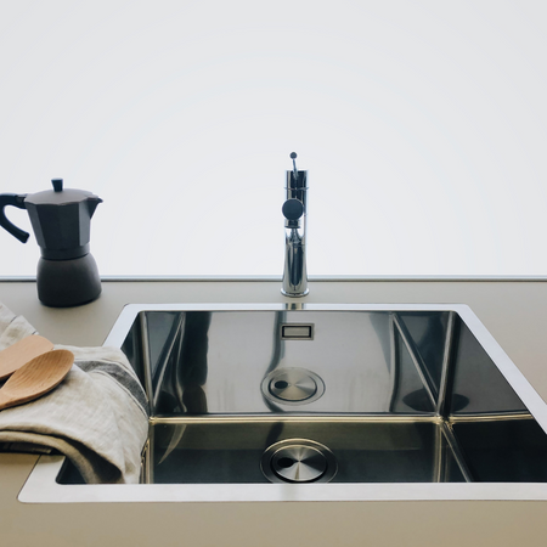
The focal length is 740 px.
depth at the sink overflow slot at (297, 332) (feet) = 4
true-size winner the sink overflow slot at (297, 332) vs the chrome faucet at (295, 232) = chrome faucet
